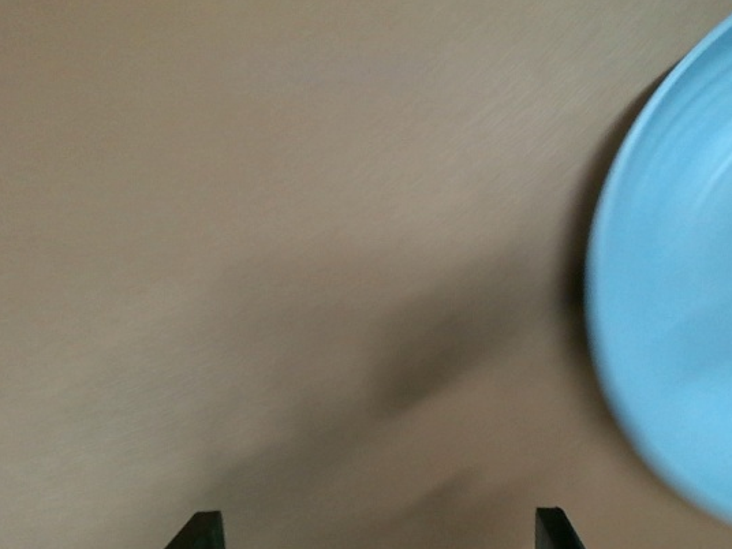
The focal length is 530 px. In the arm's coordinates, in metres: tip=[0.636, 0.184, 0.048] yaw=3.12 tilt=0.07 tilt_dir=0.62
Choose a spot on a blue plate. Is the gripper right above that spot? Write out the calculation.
Blue plate: pixel (713, 336)
Spot straight below the gripper: (395, 451)
Gap right in the image ≈ 0.122 m
Gap up in the image ≈ 0.048 m
Image right, in the arm's axes = (cos(yaw), sin(yaw)) = (cos(3.12), sin(3.12)) = (-1.000, 0.022)
Image up, in the arm's axes = (-sin(yaw), cos(yaw)) = (-0.022, -1.000)
Move = gap right × image right + gap up × image up = 0.122 × (-1.000, 0.022) + 0.048 × (-0.022, -1.000) = (-0.123, -0.045) m
Goal = tip + move = (0.636, 0.184) + (-0.123, -0.045) = (0.513, 0.139) m
Length of the move = √((-0.123)² + (-0.045)²) = 0.131 m
Lined up (within 0.02 m)? 0.131 ≥ 0.02, so no
